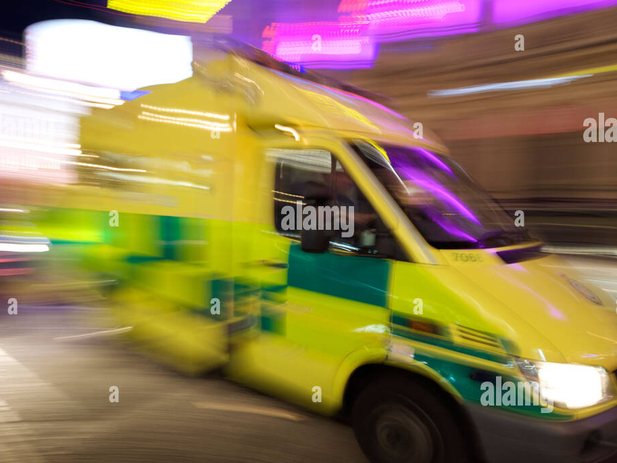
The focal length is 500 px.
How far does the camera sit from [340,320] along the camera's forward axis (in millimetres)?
3267

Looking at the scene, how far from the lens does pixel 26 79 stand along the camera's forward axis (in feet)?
37.6

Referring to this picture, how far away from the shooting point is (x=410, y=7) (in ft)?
31.5

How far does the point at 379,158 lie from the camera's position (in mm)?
3453

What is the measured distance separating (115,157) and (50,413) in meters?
2.72

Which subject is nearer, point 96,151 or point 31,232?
point 96,151

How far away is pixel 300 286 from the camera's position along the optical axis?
350cm

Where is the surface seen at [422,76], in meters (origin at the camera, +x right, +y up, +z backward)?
(2.08, 2.82, -9.21)

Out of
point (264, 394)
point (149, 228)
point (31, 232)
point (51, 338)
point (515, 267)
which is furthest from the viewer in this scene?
point (31, 232)

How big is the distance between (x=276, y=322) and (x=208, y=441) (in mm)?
1014

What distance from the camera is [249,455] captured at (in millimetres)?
3466

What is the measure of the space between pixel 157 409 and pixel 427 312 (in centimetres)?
251

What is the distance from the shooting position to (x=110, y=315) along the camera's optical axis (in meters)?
5.82

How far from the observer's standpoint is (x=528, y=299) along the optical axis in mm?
2852

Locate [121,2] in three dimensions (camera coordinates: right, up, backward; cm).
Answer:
(-464, 569, -1275)

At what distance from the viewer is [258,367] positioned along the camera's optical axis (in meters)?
3.77

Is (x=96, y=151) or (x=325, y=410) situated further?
(x=96, y=151)

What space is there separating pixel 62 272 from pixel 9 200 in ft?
22.2

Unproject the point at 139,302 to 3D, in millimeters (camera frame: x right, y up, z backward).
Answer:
(-1756, -743, -5200)

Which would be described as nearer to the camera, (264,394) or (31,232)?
(264,394)

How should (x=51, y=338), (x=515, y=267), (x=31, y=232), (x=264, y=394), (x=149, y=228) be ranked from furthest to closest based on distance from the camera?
(x=31, y=232) > (x=51, y=338) > (x=149, y=228) > (x=264, y=394) > (x=515, y=267)

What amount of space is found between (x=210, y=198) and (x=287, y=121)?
0.97 meters

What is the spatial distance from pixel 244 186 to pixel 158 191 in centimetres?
132
